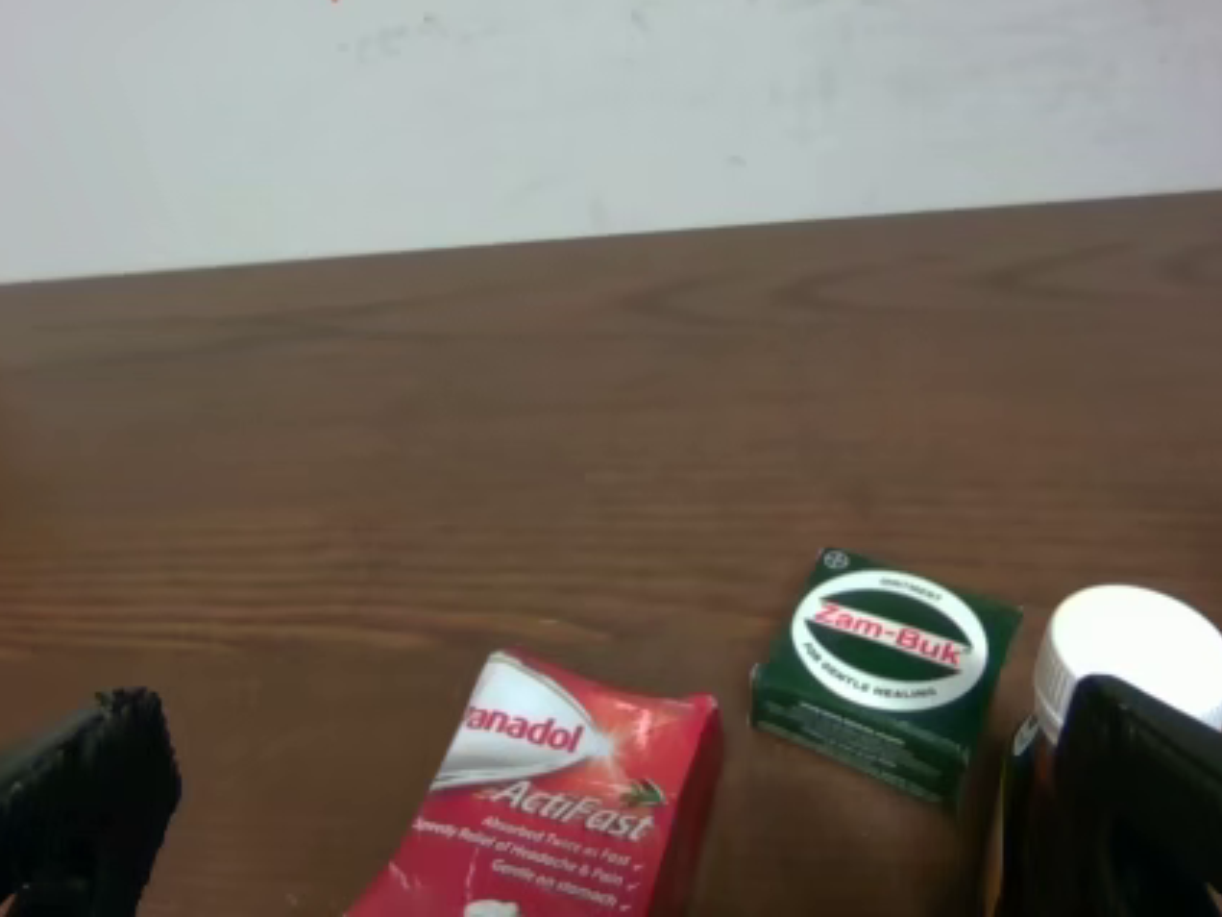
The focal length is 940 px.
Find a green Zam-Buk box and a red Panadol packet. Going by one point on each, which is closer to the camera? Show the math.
Green Zam-Buk box: pixel (877, 676), depth ~ 26.6 cm
Red Panadol packet: pixel (563, 814), depth ~ 22.8 cm
Comparison: 22.8 < 26.6
Closer to the camera: red Panadol packet
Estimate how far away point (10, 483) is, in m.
0.450
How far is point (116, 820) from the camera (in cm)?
8.6
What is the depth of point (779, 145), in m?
0.583
